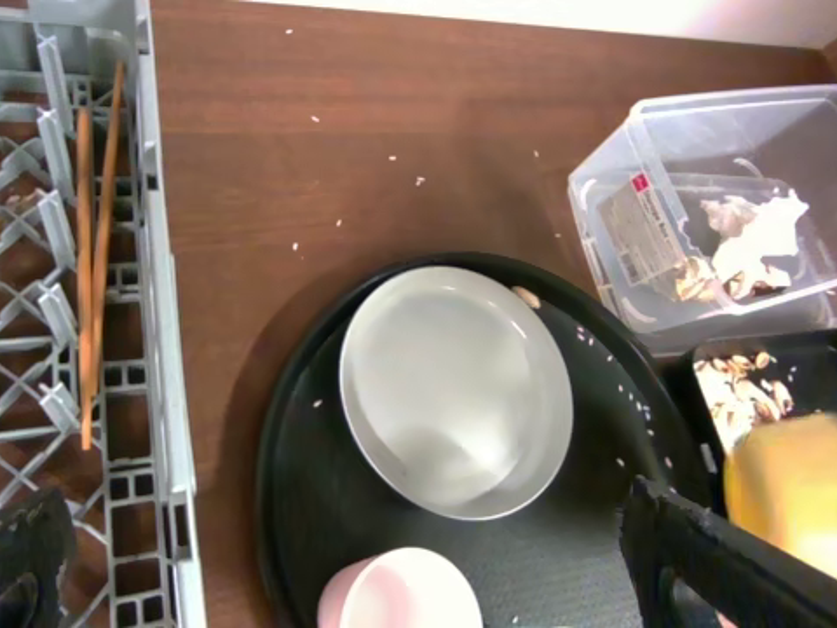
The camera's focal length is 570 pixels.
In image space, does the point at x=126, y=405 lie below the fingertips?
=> no
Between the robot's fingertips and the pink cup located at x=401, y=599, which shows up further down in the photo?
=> the pink cup located at x=401, y=599
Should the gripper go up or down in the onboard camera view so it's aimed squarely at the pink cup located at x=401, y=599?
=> down
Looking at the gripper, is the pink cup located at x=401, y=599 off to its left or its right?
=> right
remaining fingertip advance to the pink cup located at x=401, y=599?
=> 0.120 m
